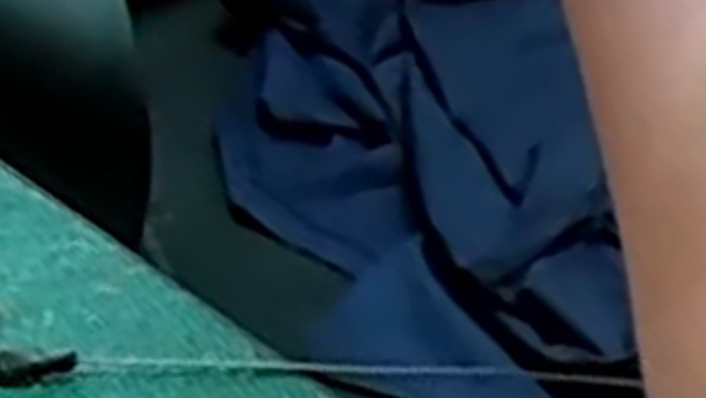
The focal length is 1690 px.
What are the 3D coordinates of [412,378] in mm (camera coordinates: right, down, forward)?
(24, 71, 672)

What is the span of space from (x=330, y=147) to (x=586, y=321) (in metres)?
0.202

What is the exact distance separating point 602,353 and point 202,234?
215mm

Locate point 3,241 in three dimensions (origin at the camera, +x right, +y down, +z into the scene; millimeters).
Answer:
(-59, 7, 291)

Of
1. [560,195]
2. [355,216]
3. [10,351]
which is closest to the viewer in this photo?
[10,351]

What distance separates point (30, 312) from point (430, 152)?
0.503 metres

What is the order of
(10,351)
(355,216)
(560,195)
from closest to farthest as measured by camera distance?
(10,351), (560,195), (355,216)

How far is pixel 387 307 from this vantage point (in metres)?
0.713

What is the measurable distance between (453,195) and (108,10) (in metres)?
0.184

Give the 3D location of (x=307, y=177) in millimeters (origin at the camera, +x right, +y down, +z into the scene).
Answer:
(-22, -10, 807)

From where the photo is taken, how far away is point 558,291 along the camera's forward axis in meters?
0.666

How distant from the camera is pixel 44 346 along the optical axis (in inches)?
10.51

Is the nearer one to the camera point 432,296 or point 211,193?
point 432,296

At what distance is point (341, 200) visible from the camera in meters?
0.785

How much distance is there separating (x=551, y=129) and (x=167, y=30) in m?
0.280

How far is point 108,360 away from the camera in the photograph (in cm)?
26.6

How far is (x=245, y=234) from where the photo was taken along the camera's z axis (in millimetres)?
777

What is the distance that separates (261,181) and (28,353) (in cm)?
54.4

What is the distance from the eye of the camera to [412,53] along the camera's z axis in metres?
0.836

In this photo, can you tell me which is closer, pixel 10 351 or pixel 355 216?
pixel 10 351

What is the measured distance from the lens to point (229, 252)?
30.12 inches

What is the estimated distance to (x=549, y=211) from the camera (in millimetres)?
692

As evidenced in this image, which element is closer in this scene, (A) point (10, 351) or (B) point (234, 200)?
(A) point (10, 351)
